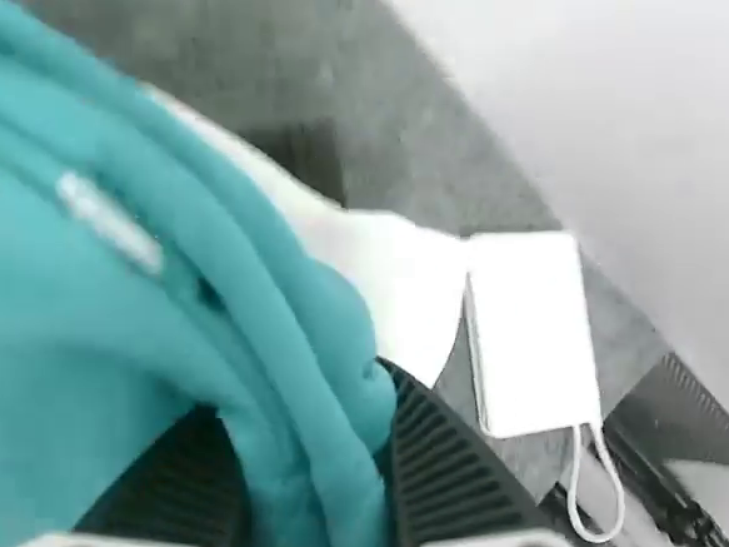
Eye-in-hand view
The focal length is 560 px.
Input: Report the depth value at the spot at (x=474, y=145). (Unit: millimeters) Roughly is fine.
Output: About 331 mm
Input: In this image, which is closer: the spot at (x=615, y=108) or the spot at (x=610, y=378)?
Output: The spot at (x=615, y=108)
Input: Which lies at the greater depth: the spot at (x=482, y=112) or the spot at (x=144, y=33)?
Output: The spot at (x=482, y=112)
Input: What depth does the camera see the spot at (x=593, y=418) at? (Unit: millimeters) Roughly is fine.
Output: About 324 mm
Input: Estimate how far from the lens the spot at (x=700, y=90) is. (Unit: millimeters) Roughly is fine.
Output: About 256 mm
